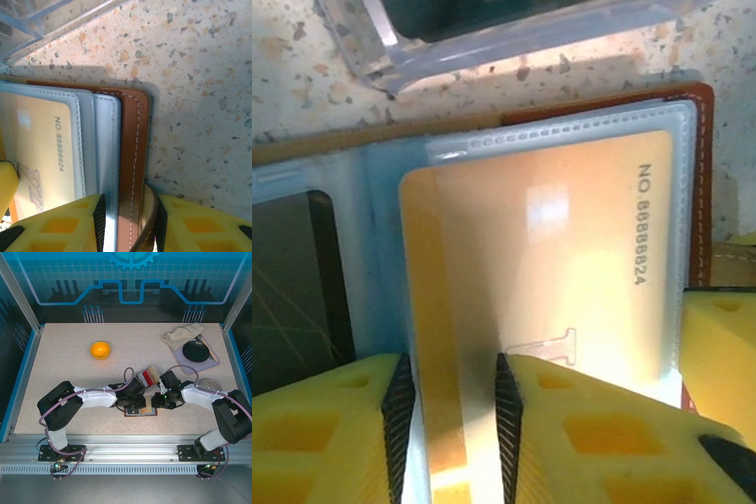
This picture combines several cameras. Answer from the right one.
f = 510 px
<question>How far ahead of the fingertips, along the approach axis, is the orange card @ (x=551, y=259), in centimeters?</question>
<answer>0.9 cm.</answer>
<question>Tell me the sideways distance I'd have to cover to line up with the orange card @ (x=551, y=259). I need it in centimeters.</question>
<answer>Right by 1.7 cm.</answer>
